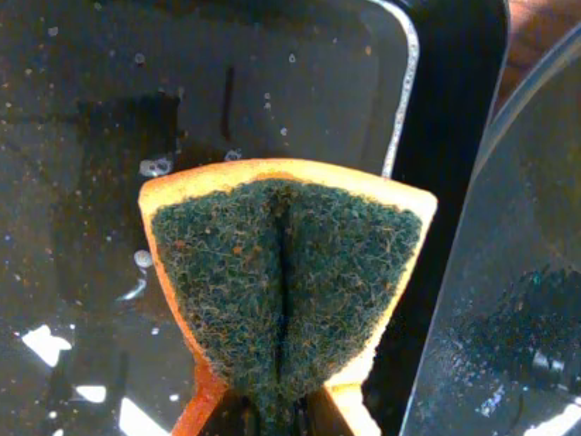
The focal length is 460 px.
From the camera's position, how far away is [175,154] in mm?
153

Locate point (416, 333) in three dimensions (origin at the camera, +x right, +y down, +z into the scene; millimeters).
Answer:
(43, 40, 159)

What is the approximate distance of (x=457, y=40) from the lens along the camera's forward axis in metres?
0.156

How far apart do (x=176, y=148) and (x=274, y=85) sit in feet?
0.131

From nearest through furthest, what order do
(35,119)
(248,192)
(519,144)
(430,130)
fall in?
(248,192) < (35,119) < (430,130) < (519,144)

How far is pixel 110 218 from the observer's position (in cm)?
14.9

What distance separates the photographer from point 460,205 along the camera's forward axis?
0.150 meters

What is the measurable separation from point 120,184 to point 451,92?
4.55 inches

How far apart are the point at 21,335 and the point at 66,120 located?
0.236 feet

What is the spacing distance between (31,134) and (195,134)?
1.97 inches

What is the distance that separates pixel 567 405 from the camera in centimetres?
24.2

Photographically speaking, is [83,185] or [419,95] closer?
[83,185]

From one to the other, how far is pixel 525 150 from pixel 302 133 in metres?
0.102

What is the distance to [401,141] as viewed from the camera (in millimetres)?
177

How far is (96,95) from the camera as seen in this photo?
14.2 cm

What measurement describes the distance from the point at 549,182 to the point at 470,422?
0.390ft

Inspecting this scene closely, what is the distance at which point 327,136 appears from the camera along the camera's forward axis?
16.9cm

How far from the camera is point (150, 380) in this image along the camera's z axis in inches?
6.44

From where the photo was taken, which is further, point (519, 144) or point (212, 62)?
point (519, 144)

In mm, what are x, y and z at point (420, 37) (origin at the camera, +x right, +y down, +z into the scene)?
(47, -66, 170)

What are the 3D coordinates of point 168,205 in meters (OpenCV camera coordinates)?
(-0.021, -0.002, 0.079)

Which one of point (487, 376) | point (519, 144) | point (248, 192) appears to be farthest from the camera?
point (487, 376)

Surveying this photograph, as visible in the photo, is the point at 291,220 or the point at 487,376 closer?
the point at 291,220
